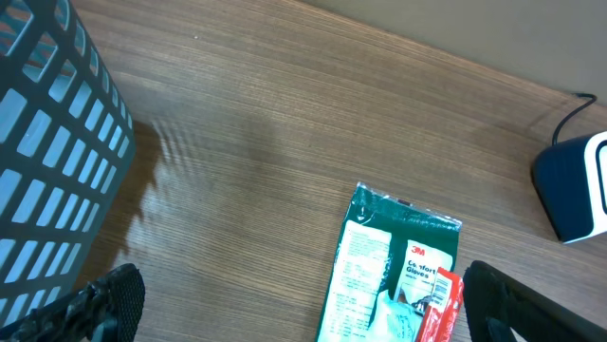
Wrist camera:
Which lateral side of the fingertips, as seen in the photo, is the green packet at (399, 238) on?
Right
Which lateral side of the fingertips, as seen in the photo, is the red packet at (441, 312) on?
Right
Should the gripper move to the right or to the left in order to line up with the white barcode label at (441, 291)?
Right
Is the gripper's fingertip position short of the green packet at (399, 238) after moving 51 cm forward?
No
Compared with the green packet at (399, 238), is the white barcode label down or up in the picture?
Down
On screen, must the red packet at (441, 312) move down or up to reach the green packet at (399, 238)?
Up
